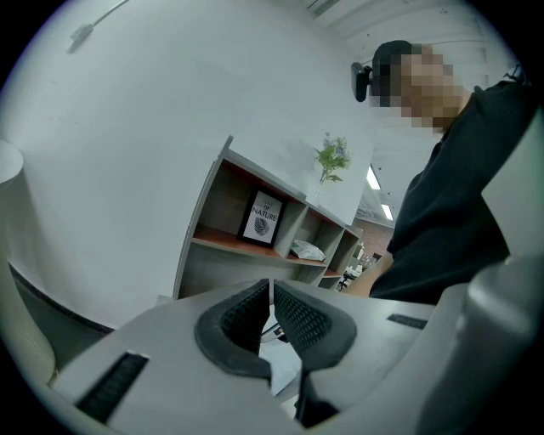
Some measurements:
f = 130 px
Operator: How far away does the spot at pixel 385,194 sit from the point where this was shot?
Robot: 289.6 centimetres
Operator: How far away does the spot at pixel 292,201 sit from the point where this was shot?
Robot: 48.1 centimetres
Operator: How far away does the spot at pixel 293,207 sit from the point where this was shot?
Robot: 48.4 centimetres
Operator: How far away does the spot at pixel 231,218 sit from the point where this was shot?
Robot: 44.9 centimetres
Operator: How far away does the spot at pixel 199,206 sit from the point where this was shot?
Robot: 26.8 centimetres
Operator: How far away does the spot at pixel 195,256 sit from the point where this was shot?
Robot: 41.3 centimetres
